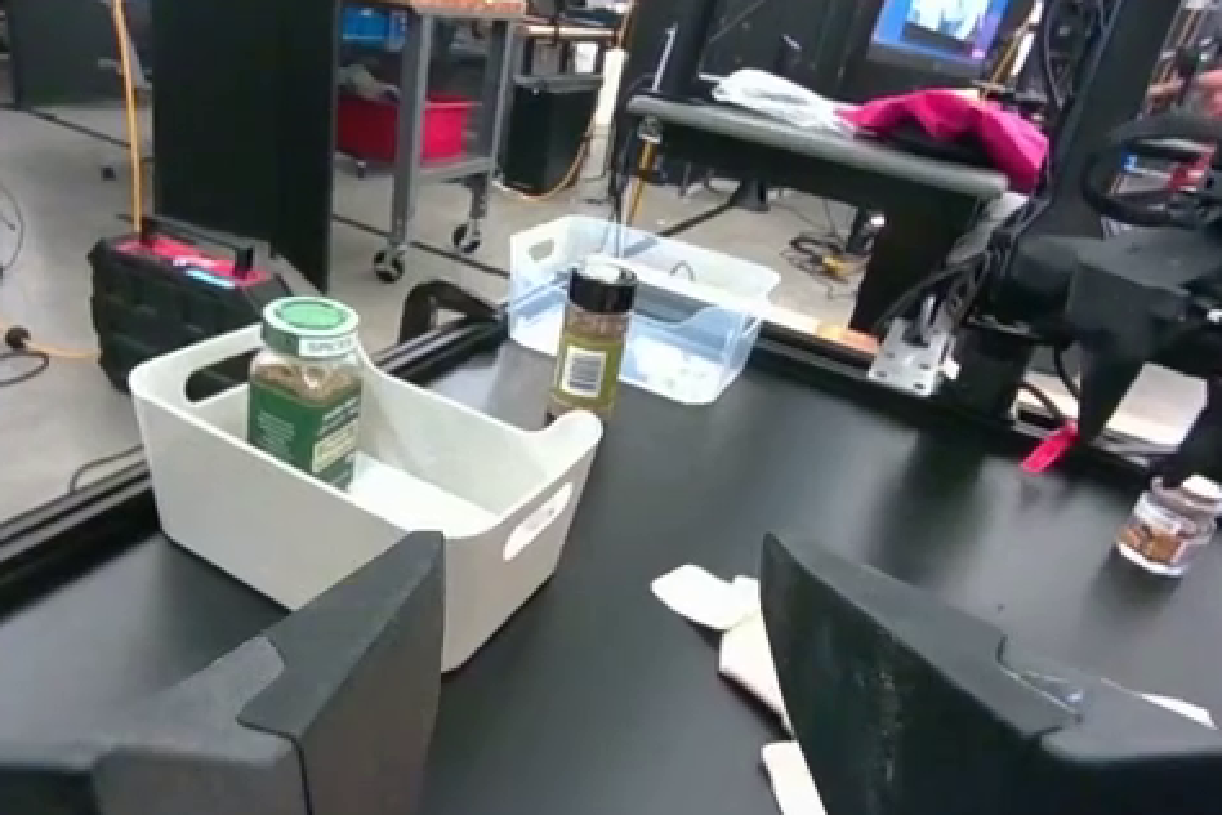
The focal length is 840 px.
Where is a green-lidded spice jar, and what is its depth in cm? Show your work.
Position in the image: (308, 367)
Edge pixels: (252, 387), (360, 393)
Size in the image = sqrt((360 - 252)^2 + (393 - 387)^2) = 108 px
Real size: about 5.1 cm
Depth = focal length * real size / size in the image = 840 * 5.1 / 108 = 39.7 cm
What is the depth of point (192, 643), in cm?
35.0
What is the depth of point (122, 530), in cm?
40.1
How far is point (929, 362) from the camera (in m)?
0.721
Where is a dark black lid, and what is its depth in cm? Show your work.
Position in the image: (601, 282)
Edge pixels: (571, 287), (635, 287)
Size in the image = 635 - 571 = 64 px
Real size: about 4.1 cm
Depth = focal length * real size / size in the image = 840 * 4.1 / 64 = 53.8 cm
